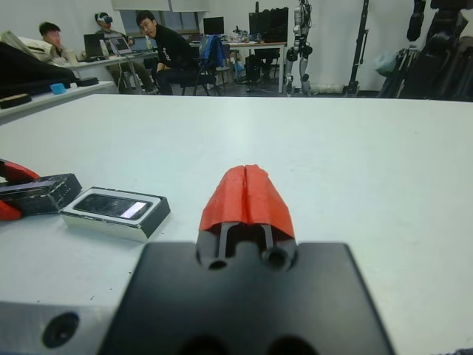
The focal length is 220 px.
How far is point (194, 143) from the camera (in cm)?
41.6
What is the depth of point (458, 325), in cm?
14.1
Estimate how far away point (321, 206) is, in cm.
25.0
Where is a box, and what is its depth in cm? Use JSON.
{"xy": [111, 220], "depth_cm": 21.7}
